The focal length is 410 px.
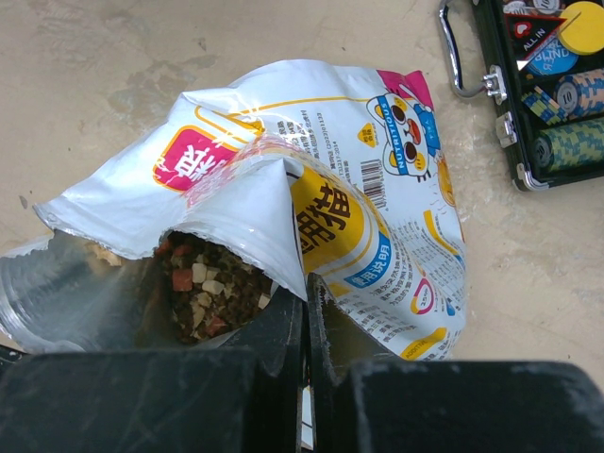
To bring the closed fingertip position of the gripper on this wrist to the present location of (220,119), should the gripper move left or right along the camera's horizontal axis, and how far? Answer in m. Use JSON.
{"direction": "left", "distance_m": 0.043}

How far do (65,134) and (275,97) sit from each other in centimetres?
29.0

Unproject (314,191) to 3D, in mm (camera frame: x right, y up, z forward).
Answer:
(5, 14, 161)

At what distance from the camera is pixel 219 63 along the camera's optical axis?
1.345 ft

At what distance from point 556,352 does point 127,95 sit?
1.610ft

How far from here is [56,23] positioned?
0.42 metres

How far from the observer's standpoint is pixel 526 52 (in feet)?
1.23

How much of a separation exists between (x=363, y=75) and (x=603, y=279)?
12.31 inches

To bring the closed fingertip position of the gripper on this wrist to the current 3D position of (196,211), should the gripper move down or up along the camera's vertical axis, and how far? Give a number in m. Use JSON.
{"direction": "up", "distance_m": 0.033}

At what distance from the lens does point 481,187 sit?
396 millimetres

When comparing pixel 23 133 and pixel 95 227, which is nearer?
pixel 95 227

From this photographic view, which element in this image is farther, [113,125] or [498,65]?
[113,125]

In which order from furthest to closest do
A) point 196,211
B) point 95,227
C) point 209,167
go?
point 209,167 > point 95,227 > point 196,211

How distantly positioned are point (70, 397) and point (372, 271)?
0.16 metres

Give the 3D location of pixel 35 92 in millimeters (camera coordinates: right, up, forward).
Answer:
(-268, 134, 415)

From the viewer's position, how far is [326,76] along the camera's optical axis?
248 millimetres

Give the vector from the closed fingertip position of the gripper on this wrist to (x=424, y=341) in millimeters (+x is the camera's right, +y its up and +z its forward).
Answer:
(67, -36, 78)

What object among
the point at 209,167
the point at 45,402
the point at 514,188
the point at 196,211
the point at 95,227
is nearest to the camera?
the point at 45,402

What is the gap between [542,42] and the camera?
0.37 m

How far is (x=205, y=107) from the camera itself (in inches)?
8.50

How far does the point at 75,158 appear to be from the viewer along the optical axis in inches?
16.19

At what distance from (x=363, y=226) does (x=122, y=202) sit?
0.371ft

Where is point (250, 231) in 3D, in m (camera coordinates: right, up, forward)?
(-0.015, -0.002, 0.124)

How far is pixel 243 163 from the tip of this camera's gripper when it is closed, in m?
0.06

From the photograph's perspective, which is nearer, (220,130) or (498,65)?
(220,130)

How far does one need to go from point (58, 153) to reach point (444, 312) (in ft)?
1.28

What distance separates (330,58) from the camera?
406 mm
